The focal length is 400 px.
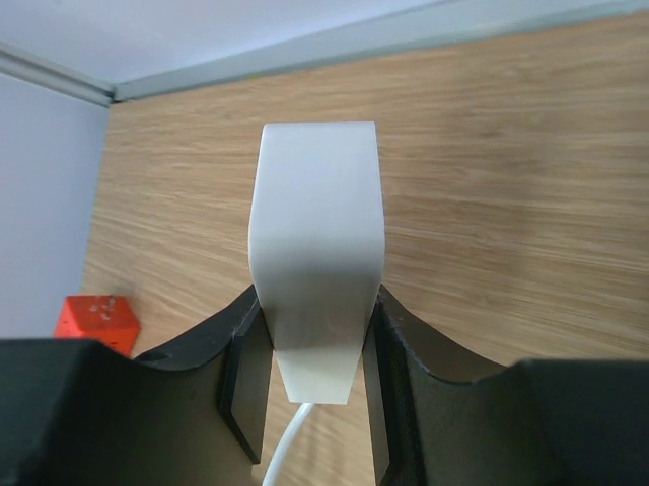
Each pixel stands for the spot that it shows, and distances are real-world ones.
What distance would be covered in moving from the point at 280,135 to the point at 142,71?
43.2 centimetres

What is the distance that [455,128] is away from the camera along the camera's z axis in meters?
0.212

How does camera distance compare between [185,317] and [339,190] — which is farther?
[185,317]

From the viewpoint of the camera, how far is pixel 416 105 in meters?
0.228

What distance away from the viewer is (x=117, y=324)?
1.289 feet

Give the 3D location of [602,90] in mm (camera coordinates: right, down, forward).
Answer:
(121, -66, 171)

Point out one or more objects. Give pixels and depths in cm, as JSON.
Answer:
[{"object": "socket strip", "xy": [316, 254], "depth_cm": 8.8}]

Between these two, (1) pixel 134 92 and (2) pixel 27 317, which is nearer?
(1) pixel 134 92

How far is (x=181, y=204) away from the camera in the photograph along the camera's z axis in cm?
37.6

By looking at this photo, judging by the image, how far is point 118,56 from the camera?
1.375ft

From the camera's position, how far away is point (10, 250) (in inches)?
19.68

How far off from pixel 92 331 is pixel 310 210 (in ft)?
1.200

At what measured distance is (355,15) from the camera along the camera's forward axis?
0.256 metres

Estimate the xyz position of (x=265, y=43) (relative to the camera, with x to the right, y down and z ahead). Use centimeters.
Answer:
(-5.0, -16.3, 32.2)

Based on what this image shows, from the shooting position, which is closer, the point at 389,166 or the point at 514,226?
the point at 514,226

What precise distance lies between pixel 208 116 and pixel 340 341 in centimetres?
30.1

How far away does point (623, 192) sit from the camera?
16.4 centimetres

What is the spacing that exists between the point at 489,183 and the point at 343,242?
0.457 ft
